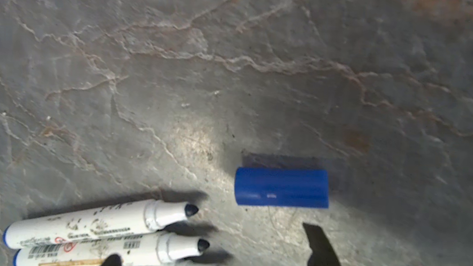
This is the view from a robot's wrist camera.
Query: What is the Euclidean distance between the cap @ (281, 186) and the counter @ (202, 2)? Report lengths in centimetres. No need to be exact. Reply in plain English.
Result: distance from the cap @ (281, 186) to the counter @ (202, 2) is roughly 7 cm
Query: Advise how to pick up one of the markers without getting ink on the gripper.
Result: Grip the barrel, away from the tip.
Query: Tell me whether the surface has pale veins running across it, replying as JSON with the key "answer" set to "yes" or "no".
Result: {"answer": "yes"}
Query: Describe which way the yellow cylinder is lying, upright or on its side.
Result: It's blue, not yellow, and lies on its side.
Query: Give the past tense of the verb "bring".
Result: Brought
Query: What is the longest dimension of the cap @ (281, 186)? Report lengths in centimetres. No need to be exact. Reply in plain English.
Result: The length of the cap @ (281, 186) is about 3 cm.
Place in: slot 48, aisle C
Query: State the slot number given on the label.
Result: 48
